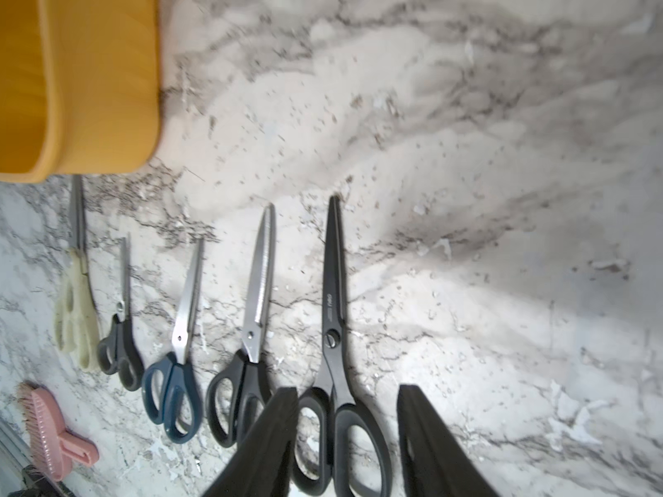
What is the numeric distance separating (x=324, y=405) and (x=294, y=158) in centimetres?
13.7

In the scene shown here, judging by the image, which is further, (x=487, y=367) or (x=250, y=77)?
(x=250, y=77)

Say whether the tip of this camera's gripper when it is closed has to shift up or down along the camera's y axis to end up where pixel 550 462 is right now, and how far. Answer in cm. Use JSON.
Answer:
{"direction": "down", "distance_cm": 3.9}

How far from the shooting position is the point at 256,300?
18.4 centimetres

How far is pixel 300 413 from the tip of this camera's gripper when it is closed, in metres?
0.108

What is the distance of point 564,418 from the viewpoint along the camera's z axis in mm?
117

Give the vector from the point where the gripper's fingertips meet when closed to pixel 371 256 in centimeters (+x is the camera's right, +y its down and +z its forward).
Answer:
(1.8, -4.6, 5.3)

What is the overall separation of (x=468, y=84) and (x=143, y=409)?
1.187 feet

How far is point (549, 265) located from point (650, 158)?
0.046 metres

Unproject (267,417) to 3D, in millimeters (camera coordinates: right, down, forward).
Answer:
(-18, 44, 79)

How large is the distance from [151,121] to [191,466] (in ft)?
0.891

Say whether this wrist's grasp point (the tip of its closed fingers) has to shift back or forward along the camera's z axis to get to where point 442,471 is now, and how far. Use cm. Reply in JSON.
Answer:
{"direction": "back", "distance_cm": 3.8}

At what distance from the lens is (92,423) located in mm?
335

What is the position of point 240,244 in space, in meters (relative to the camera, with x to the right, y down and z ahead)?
(-0.061, -0.003, 0.191)

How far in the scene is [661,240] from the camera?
9.6cm

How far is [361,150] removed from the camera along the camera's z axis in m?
0.143

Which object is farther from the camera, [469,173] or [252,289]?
[252,289]

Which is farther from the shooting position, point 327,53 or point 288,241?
point 288,241

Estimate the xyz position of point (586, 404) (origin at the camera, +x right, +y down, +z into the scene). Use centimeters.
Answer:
(10.6, 6.0, 11.3)

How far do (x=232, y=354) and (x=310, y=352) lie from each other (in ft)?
0.231

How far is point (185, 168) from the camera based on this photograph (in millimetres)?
206

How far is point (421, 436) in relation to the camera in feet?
0.223

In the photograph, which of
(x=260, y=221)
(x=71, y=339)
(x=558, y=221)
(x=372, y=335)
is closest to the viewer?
(x=558, y=221)

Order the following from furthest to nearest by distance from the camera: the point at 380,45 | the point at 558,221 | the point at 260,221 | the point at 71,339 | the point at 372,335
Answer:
the point at 71,339 > the point at 260,221 > the point at 372,335 > the point at 380,45 > the point at 558,221

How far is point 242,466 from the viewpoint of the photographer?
65mm

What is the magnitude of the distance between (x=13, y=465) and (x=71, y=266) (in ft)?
1.518

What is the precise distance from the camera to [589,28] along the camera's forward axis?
0.098 metres
